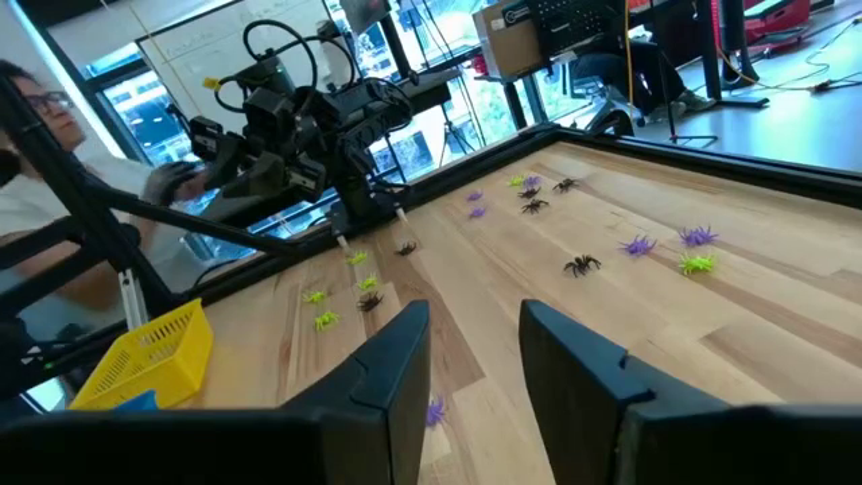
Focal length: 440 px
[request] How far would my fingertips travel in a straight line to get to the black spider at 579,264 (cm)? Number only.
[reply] 33.6
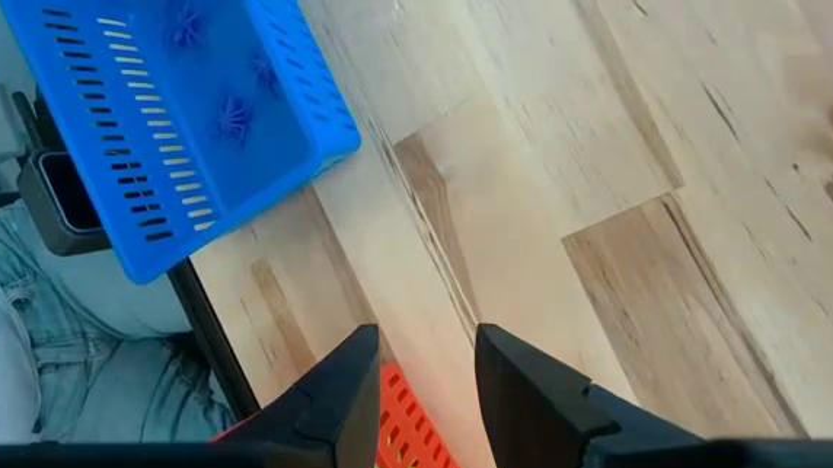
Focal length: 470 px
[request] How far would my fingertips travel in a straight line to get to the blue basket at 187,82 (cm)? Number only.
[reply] 20.3
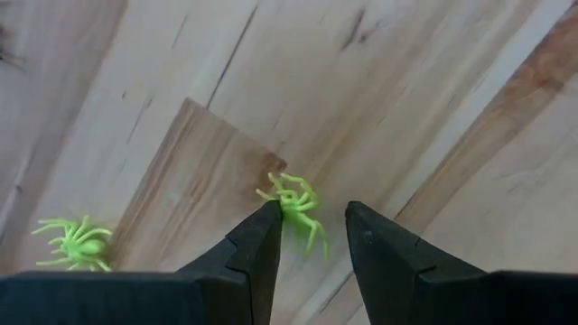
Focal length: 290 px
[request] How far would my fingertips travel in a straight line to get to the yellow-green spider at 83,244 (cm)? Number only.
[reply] 9.9
